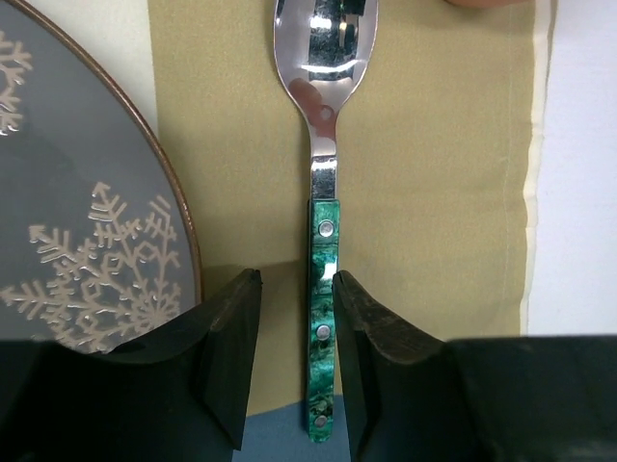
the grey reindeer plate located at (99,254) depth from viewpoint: 132 mm
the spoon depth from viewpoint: 143 mm
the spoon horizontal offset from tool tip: Right: 11 mm
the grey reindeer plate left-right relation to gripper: Left
